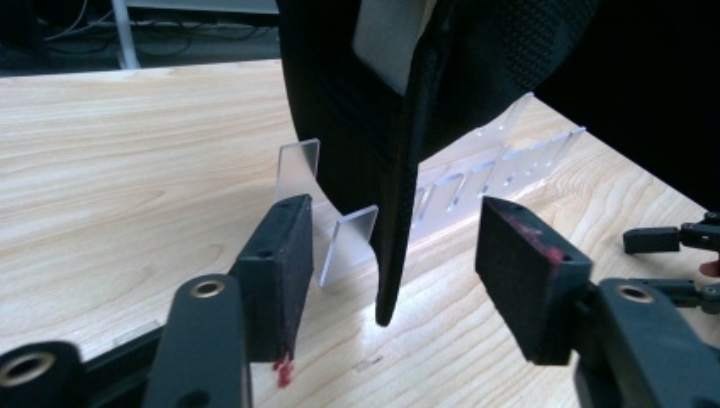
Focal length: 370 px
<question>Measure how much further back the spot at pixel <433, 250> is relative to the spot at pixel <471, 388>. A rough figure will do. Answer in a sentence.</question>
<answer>It's 7 cm farther away.</answer>
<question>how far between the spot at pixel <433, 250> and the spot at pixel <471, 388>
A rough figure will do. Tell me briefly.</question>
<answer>~10 cm</answer>
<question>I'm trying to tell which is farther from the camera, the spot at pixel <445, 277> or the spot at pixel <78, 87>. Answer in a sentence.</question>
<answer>The spot at pixel <78, 87> lies farther out.</answer>
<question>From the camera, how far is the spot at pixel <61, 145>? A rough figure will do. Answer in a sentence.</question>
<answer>Its depth is about 27 cm.</answer>
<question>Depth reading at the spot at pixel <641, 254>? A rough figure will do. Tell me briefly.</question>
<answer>Somewhere near 35 cm.</answer>
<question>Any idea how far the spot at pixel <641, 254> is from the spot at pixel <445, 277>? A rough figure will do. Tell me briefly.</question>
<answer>About 22 cm, straight-line.</answer>
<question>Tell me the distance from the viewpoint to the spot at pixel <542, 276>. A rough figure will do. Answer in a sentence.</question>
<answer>It's roughly 7 cm from the lens.</answer>
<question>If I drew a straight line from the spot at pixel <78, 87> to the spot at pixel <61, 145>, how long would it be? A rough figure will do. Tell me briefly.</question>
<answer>About 8 cm.</answer>
